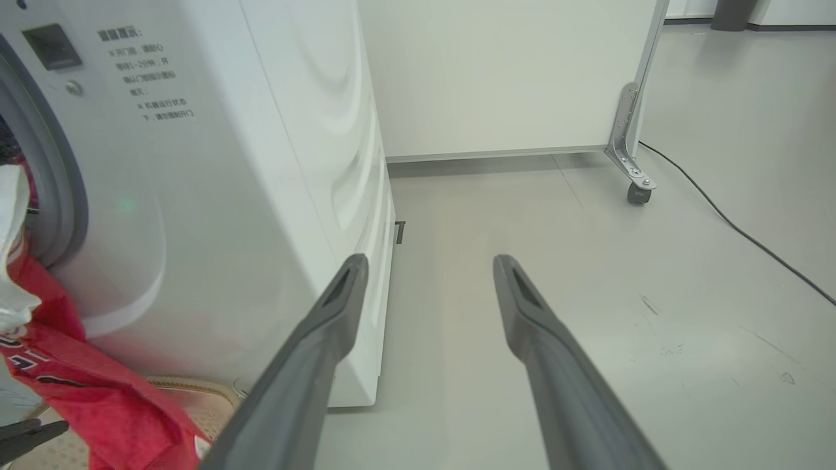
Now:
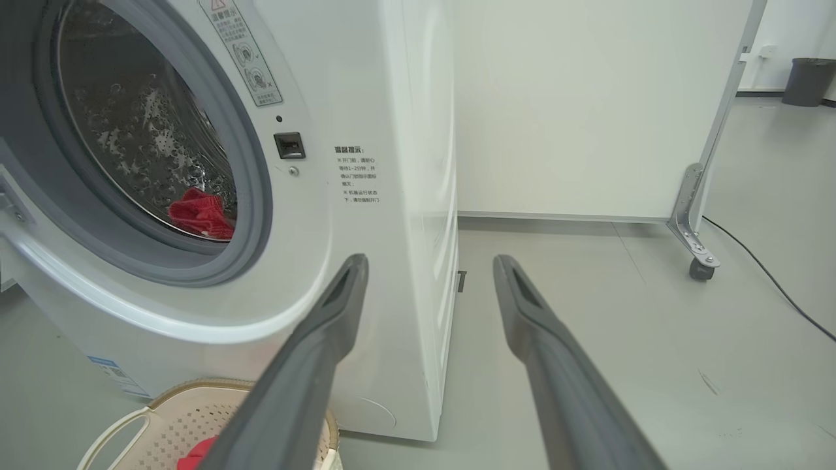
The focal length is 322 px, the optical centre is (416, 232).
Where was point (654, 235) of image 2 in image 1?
[593, 164]
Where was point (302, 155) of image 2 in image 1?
[75, 61]
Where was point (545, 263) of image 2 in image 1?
[486, 204]
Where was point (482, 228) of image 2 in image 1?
[418, 173]
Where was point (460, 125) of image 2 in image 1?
[380, 56]
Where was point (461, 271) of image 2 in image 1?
[399, 222]
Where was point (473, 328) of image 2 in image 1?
[413, 280]
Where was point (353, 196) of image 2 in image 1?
[153, 111]
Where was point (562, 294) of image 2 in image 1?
[504, 233]
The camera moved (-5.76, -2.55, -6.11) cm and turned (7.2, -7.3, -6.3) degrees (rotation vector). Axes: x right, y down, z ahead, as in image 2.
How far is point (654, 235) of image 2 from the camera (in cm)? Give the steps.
Match in image 1: (593, 164)
Lens distortion: small
Corrected for the turn = (593, 164) rotated by (-7.2, 7.3, 6.3) degrees = (652, 225)
Disparity in y = 225 - 235 = -10 px
Pixels from centre = 225 - 232 = -7 px
Depth = (focal length * move down - pixels from centre * move ahead) / disparity = (322 * (-2.55) - (-7) * (-6.11)) / (-10) = (-821.1 - 42.77) / (-10) = -863.87 / (-10) = 86.4 cm
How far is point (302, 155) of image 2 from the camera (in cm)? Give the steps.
Match in image 1: (75, 61)
Lens distortion: too large to triangulate
Depth by eye ~ 24.7 cm
